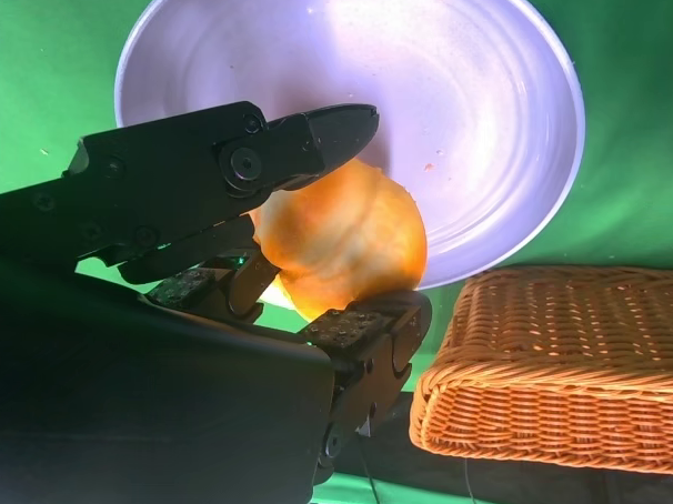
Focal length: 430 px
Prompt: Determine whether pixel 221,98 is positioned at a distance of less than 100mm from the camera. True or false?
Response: False.

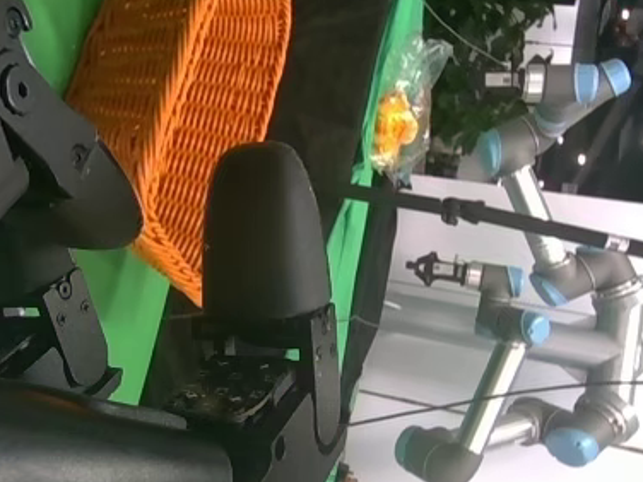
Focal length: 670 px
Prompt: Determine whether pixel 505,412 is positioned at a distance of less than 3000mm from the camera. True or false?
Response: True.

